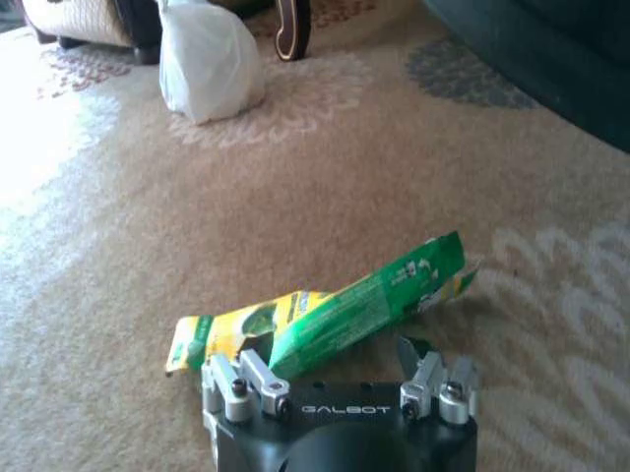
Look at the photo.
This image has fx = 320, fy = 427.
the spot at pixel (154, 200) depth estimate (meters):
0.467
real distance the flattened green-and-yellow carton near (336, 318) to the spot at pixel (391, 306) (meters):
0.040
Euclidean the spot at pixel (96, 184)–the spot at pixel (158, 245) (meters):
0.225
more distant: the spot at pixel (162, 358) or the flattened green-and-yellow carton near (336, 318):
spot at pixel (162, 358)
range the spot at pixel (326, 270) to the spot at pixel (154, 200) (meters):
0.293
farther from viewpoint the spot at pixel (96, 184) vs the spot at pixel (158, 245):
spot at pixel (96, 184)
